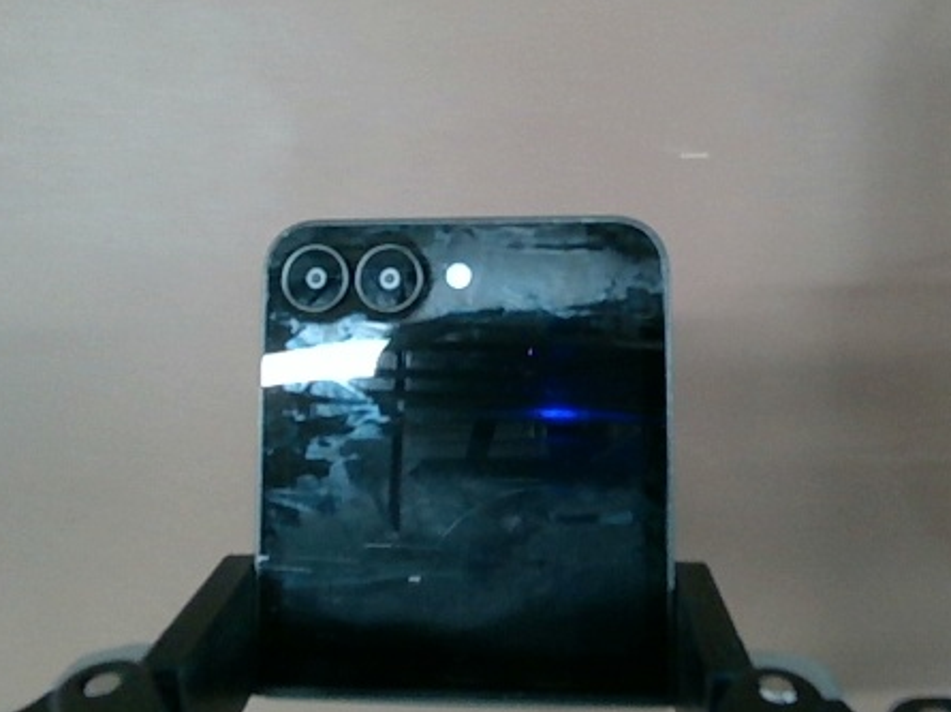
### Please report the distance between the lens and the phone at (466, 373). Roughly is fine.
Approx. 6 inches

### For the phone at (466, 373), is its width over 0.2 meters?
Nope

